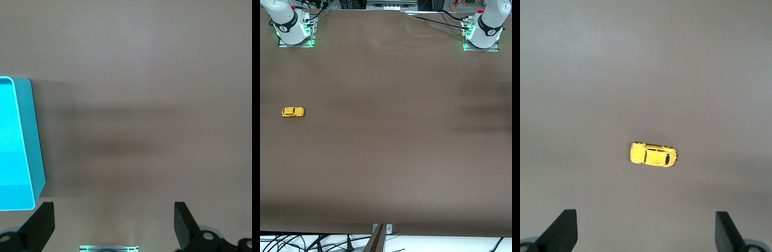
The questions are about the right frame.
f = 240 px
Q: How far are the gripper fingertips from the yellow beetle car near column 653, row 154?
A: 363 millimeters
